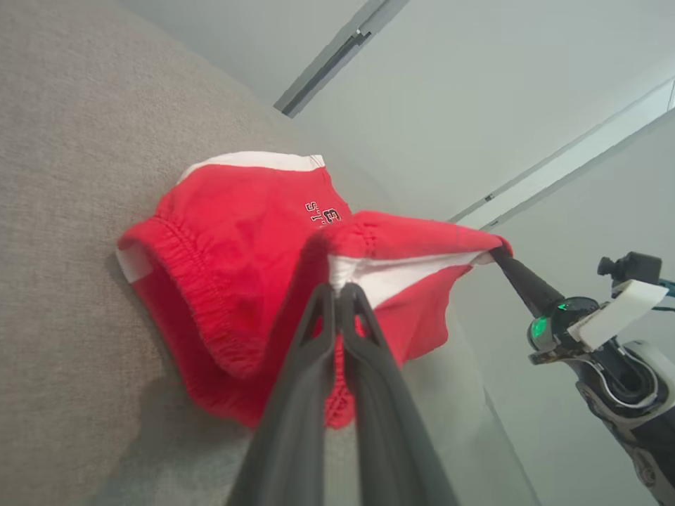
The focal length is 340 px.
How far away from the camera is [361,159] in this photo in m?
1.03

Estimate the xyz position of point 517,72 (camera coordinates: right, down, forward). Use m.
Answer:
(0.480, -0.484, 0.918)

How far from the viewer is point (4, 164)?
0.16 metres

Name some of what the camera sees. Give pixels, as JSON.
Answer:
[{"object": "white band", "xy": [337, 282]}]

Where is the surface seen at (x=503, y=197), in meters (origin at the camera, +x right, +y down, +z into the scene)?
(0.659, -0.222, 1.360)

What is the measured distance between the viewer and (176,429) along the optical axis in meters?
0.16

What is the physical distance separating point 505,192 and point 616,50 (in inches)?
21.70

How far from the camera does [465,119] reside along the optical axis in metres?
1.01

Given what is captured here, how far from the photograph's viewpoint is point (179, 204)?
18.1 cm

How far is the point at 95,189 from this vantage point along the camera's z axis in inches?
7.38

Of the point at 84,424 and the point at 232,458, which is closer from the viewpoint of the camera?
the point at 84,424

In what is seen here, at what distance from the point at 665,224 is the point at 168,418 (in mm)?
1401

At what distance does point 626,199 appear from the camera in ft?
3.60

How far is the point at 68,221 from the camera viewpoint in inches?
6.58

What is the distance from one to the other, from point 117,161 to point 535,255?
131.8 centimetres

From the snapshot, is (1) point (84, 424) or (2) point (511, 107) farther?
(2) point (511, 107)

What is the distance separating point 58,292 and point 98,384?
0.142 ft
